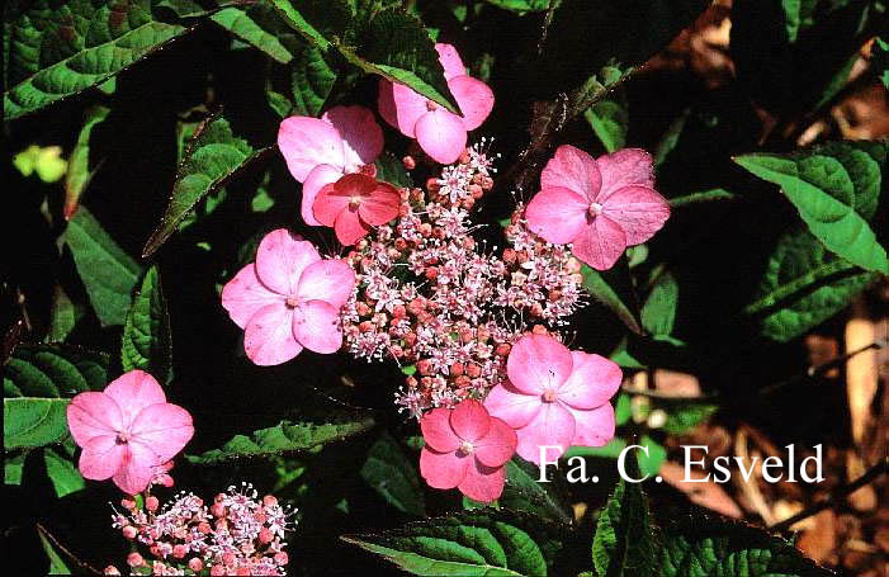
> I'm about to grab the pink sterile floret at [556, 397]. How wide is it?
1.1 inches
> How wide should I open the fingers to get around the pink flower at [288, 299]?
1.1 inches
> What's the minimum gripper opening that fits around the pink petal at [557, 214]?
0.5 inches
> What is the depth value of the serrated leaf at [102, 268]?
13.6 inches
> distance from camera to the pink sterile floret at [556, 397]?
11.9 inches
